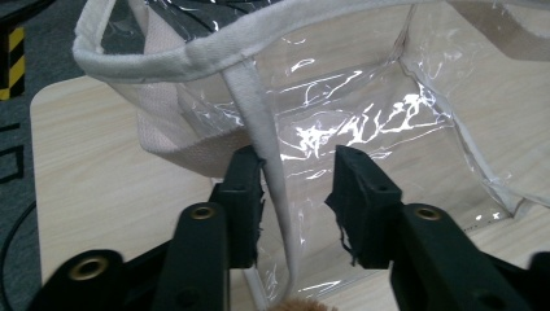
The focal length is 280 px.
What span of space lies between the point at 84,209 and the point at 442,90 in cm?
37.8

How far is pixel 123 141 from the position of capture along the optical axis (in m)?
0.27

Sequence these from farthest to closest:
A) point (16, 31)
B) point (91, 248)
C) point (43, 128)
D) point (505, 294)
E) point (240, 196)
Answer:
point (16, 31) → point (43, 128) → point (91, 248) → point (240, 196) → point (505, 294)

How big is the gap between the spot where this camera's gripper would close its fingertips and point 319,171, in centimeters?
15.6

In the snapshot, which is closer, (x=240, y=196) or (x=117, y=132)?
(x=240, y=196)

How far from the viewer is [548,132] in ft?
0.97

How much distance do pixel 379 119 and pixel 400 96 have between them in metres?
0.04

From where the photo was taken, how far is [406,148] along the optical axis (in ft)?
0.92

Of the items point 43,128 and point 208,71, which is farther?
point 43,128

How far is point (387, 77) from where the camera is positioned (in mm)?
315

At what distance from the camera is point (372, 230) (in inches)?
3.08

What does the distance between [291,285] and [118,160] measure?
7.51 inches

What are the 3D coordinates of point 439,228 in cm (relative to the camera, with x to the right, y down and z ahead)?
(3.8, 1.7, 6.6)

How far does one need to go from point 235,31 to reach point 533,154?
1.137 ft

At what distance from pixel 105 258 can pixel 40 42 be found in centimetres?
145.8

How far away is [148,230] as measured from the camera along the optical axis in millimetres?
238

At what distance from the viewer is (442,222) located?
0.07 meters

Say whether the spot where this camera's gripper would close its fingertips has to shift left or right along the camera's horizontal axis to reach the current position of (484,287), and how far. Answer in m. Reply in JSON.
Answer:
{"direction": "right", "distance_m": 0.028}

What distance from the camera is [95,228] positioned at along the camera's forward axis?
236 mm

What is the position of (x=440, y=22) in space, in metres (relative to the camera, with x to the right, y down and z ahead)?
(0.204, -0.164, 0.344)

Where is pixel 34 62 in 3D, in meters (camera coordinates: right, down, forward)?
(-0.917, -0.354, 1.065)

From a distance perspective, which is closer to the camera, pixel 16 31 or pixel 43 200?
pixel 43 200

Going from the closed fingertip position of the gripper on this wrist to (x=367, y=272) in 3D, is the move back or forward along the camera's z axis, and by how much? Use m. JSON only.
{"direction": "forward", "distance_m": 0.119}

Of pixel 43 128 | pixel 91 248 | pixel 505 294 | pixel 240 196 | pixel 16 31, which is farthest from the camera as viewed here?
pixel 16 31

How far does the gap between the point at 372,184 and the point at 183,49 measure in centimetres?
6.4

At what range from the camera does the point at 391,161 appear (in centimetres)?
27.4

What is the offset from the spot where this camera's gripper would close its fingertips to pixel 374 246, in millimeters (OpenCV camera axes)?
(19, 18, -34)
